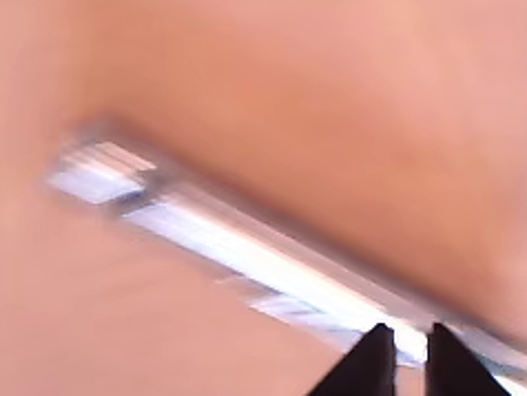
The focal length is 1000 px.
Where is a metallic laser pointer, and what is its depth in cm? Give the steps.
Location: (286, 275)
Edges: (279, 317), (320, 241)
Size in the image = √((320 - 279)² + (317 - 241)²) = 86 px
Real size ≈ 1.9 cm
Distance from the camera = focal length × real size / size in the image = 1000 × 1.9 / 86 = 22.1 cm
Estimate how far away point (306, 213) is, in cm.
22.9
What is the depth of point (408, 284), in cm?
23.4
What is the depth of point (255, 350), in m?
0.222
